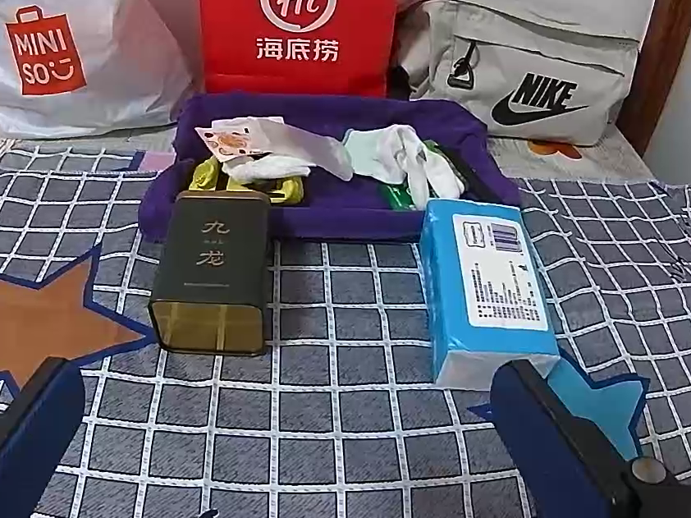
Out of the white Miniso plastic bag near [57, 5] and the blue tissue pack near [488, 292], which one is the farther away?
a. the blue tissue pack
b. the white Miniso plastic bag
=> b
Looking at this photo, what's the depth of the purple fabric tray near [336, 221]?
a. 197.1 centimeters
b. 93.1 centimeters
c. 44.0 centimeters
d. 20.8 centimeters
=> c
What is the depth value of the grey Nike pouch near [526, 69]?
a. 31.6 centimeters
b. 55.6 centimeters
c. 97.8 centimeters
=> b
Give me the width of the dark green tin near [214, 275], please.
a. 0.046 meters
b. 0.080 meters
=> b
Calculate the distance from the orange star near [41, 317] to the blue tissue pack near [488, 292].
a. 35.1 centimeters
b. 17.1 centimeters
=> a
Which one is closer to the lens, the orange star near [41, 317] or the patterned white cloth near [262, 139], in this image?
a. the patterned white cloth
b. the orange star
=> b
